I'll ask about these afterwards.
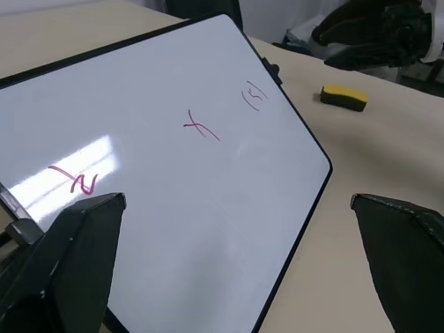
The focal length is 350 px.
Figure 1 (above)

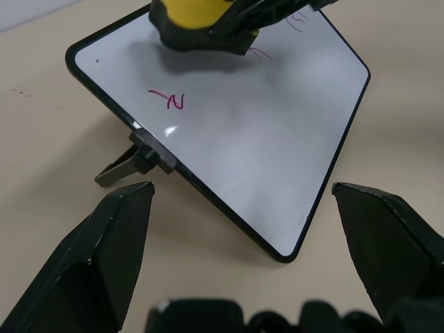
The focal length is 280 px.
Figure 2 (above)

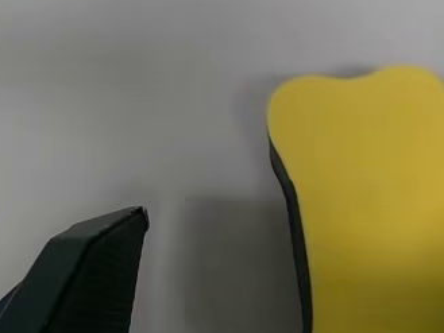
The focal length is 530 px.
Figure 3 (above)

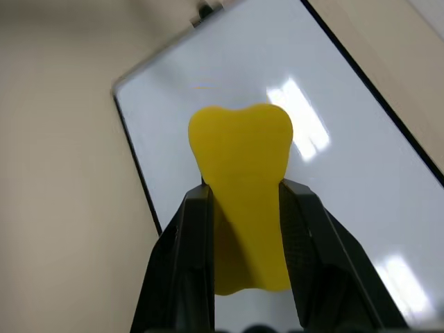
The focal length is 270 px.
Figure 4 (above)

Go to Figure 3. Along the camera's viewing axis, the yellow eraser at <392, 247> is 3.6 inches out.
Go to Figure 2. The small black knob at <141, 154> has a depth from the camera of 6.5 inches.
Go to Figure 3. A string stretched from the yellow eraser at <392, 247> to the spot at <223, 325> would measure 1.5 inches.
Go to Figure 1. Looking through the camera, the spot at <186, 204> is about 9.2 inches away.
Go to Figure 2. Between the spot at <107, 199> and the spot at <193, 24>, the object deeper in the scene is the spot at <193, 24>.
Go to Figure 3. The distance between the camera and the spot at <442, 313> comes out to 3.5 inches.
